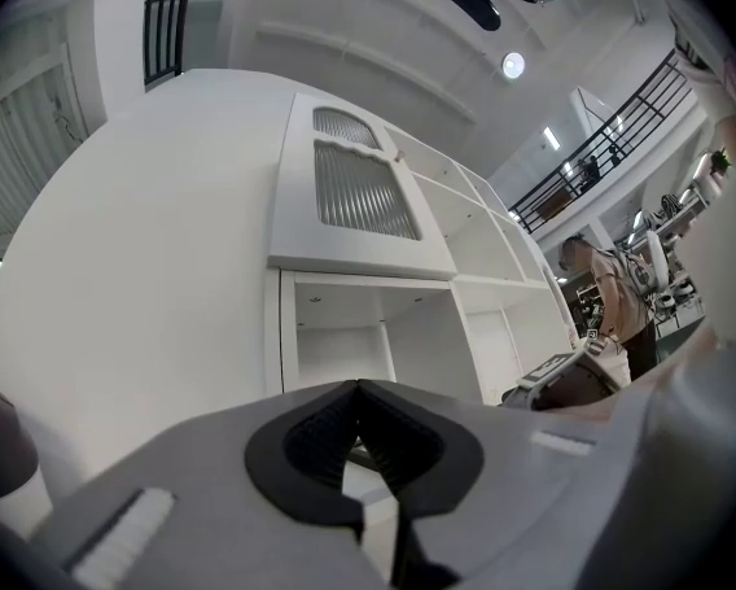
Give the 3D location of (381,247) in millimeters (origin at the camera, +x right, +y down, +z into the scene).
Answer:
(19, -66, 264)

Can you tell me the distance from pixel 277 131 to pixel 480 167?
5.530 m

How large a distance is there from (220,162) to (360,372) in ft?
2.646

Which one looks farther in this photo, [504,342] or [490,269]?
[504,342]

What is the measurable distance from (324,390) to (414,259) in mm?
232

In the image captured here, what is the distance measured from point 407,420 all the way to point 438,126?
5201 millimetres

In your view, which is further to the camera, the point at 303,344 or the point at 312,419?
the point at 303,344

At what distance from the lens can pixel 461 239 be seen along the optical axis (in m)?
0.732

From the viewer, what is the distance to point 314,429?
0.232 feet

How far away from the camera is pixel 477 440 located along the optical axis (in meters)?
0.052

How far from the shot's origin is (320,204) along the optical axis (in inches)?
10.01

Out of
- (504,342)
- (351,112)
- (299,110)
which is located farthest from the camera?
(504,342)

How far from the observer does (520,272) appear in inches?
21.13

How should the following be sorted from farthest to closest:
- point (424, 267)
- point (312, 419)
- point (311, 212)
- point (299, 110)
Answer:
1. point (299, 110)
2. point (424, 267)
3. point (311, 212)
4. point (312, 419)

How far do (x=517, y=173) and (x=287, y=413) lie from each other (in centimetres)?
635.7

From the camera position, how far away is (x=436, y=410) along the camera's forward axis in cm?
7.3

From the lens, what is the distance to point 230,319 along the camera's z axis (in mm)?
358

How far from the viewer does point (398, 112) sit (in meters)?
3.031

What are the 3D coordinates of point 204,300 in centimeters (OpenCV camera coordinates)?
(-35.2, 1.4, 34.5)

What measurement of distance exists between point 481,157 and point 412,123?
80.28 inches

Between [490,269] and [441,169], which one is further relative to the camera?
[441,169]

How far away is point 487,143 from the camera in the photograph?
3570 mm

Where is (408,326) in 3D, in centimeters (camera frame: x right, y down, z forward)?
(8.9, 6.9, 42.2)
